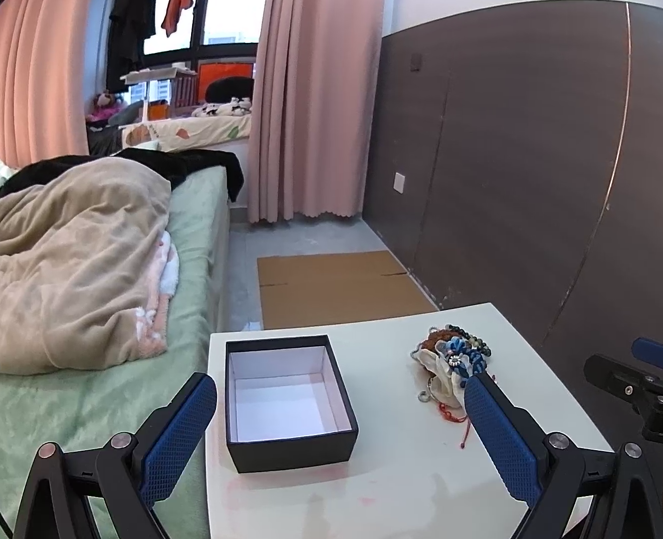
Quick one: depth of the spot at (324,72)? Looks like 54.1 inches.
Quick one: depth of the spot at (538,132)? Looks like 25.2 inches.
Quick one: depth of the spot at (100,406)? Looks like 9.7 inches.
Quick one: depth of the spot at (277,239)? Looks like 64.1 inches.
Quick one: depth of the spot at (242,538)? Looks like 6.5 inches.
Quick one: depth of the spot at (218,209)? Looks like 35.0 inches.
